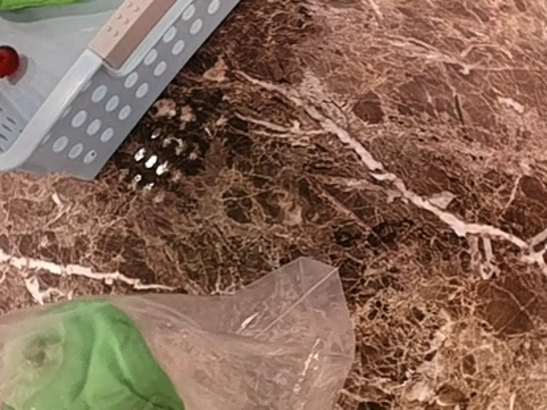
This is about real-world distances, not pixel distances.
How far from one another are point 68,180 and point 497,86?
0.248m

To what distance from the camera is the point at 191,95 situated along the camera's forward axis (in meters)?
0.241

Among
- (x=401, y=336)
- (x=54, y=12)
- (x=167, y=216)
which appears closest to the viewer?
(x=401, y=336)

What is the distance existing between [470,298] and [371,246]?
58mm

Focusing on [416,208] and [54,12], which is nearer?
[416,208]

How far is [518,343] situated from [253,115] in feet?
0.601

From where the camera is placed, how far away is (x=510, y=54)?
0.224 m

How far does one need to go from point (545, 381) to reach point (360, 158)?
155mm

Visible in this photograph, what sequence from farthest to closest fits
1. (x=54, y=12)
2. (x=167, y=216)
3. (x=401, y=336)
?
(x=54, y=12) > (x=167, y=216) > (x=401, y=336)

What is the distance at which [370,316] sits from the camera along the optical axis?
215 millimetres

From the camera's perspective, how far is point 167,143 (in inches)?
9.41

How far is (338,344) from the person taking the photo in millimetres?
214

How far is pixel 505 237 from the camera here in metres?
0.212

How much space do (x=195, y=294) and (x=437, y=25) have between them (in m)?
0.197

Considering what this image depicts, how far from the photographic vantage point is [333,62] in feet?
0.770

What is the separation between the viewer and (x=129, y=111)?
22.0 cm

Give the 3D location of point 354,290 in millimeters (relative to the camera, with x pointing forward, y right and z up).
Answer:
(218, 40, -41)

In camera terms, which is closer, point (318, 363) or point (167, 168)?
point (318, 363)

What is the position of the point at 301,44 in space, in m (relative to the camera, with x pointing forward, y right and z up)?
(0.238, 0.017, 0.088)

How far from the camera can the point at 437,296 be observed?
0.212m

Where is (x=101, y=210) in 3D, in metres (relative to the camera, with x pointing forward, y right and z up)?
(0.238, -0.095, -0.003)

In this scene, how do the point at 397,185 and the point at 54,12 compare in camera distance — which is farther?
the point at 54,12
